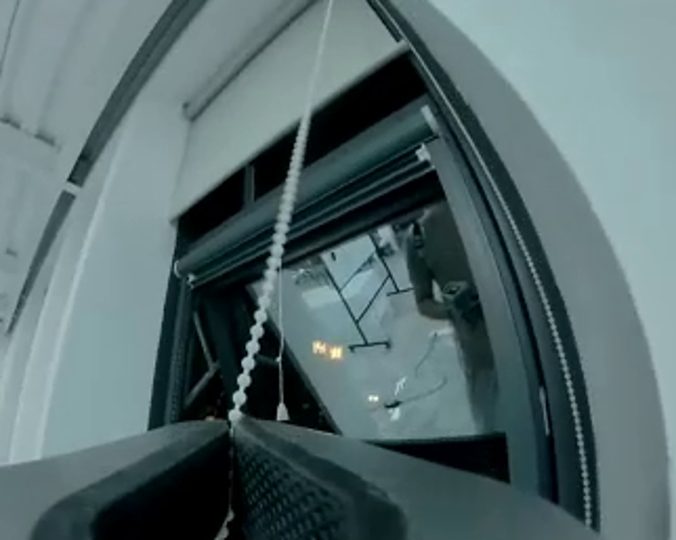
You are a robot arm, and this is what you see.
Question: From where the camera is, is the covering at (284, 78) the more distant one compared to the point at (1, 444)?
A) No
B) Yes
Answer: A

